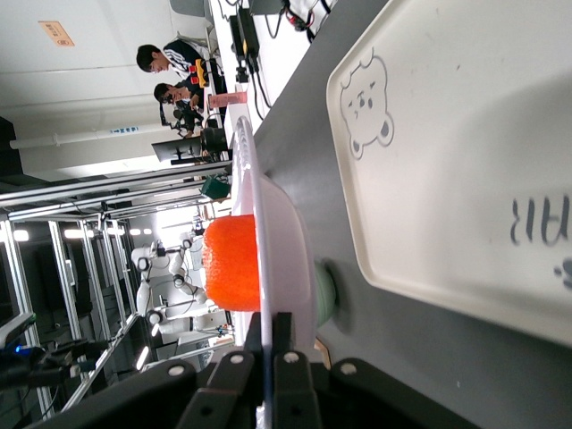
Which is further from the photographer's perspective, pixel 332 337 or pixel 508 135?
pixel 332 337

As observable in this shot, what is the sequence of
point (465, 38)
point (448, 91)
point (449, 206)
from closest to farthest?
point (465, 38), point (448, 91), point (449, 206)

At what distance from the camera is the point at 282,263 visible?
0.16 meters

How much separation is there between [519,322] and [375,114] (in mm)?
233

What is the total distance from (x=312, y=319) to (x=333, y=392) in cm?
5.3

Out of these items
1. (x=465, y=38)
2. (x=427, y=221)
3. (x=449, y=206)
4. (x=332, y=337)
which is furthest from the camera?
(x=332, y=337)

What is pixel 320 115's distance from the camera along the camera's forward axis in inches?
20.39

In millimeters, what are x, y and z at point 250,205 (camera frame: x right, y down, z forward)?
(-27, -8, 247)

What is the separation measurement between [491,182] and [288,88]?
1.567 ft

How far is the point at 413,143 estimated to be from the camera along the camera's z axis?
0.32m

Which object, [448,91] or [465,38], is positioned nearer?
[465,38]

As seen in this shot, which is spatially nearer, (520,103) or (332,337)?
(520,103)

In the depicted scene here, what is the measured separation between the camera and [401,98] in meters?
0.32

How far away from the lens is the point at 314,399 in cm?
9.2

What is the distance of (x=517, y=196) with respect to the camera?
0.728 feet

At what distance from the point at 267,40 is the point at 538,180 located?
2.233 feet

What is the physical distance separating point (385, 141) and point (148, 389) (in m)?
0.32

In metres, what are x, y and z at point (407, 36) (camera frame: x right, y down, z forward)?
(0.102, -0.154, 0.294)

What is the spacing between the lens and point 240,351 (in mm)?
126

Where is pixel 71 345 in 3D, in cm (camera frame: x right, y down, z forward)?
(-44.7, 26.7, 70.5)

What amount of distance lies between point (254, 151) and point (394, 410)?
13.6cm

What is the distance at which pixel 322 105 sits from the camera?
50.8 cm

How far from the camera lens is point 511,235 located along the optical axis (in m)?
0.23
